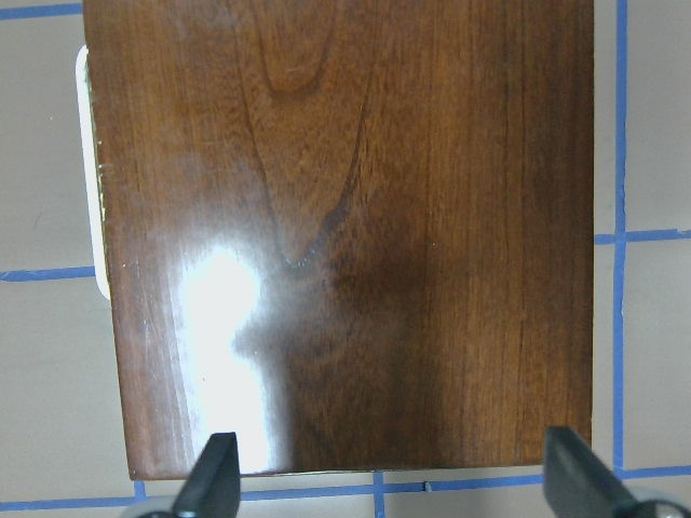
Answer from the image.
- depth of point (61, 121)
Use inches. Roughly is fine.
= 19
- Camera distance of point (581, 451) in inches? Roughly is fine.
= 5
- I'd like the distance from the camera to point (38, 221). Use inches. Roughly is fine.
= 19
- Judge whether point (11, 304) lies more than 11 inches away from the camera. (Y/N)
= Y
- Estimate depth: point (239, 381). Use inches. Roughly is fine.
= 11
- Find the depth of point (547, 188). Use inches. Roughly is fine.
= 10
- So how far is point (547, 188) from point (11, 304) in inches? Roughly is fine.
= 20
